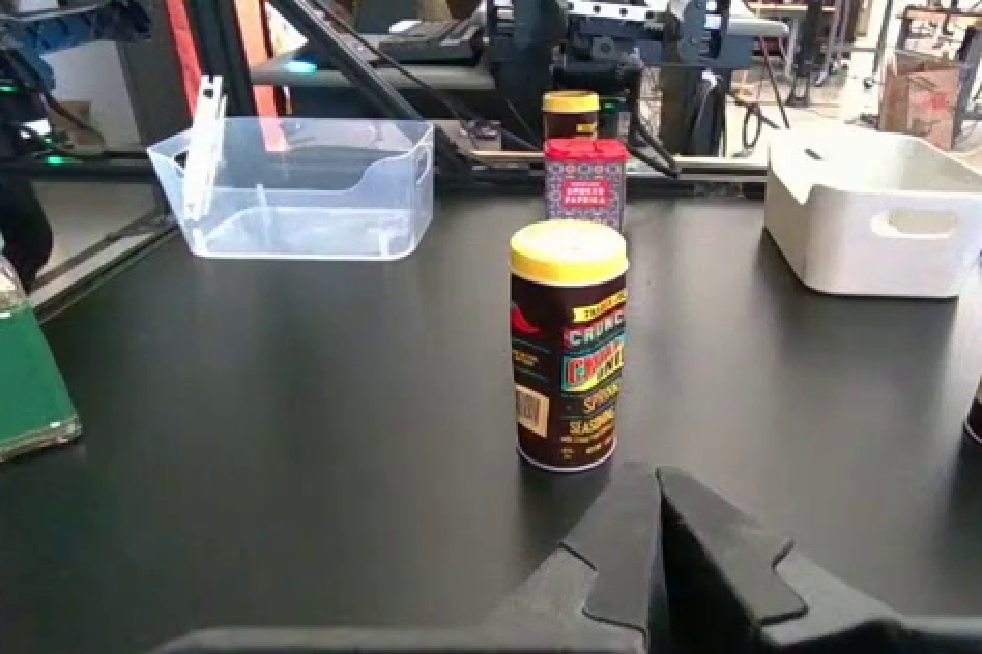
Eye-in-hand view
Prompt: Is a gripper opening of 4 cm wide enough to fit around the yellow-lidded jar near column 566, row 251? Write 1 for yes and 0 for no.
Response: 0

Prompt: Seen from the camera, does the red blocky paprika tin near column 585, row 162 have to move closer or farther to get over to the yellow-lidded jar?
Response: closer

